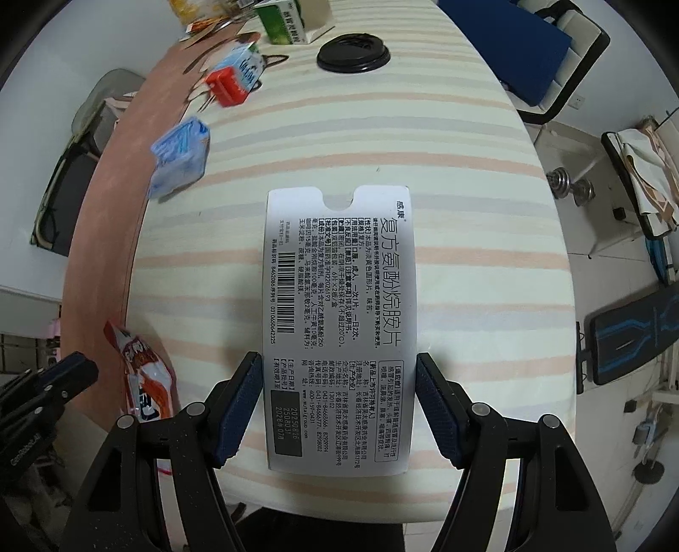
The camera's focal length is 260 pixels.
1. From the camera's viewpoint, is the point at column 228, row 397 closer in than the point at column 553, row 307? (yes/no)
Yes
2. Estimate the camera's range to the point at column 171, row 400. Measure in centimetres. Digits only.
17.7
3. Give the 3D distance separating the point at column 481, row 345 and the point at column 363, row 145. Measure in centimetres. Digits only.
17.2
